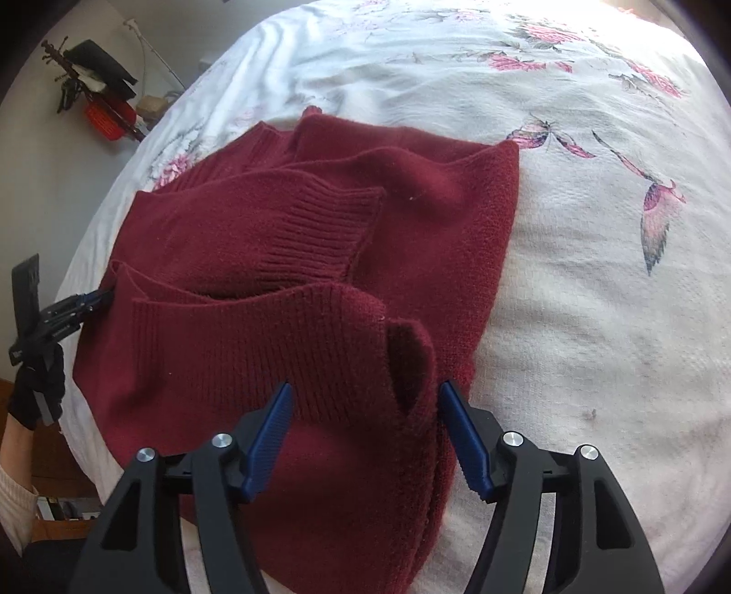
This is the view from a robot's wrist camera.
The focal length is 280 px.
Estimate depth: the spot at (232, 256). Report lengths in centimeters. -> 17.9 centimeters.
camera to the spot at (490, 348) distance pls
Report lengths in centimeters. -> 13.4 centimeters.
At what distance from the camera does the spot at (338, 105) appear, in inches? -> 10.2 inches.
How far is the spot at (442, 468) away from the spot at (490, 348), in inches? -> 2.5 inches.
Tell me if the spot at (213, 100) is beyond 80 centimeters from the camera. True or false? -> False.
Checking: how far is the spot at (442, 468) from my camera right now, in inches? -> 4.2 inches.
